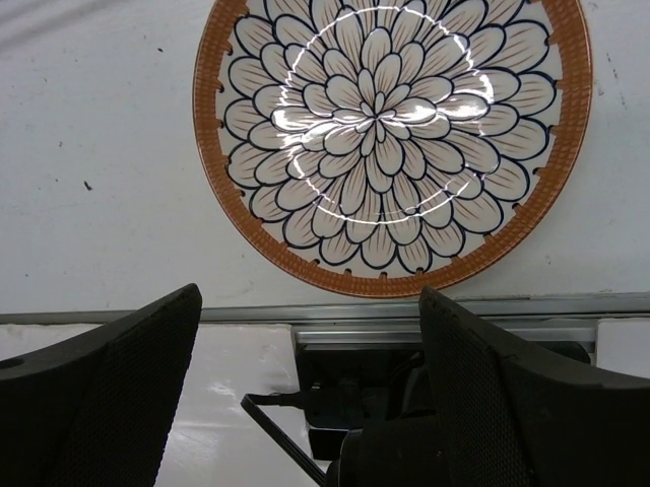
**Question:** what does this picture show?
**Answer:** a shiny patterned plate on a white surface, seen from above with black gripper fingers in the foreground.

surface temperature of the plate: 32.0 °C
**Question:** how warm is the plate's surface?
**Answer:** 32.0 °c

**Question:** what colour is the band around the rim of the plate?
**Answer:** orangey brown

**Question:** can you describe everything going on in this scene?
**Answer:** a round plate with a layered flower petal pattern sits on a white, slightly marked surface, with light reflecting off its glossy middle. two dark gripper fingers reach in from the bottom of the view. below the surface's metallic edge there's a dark gap with some black parts in it, with white areas on either side.

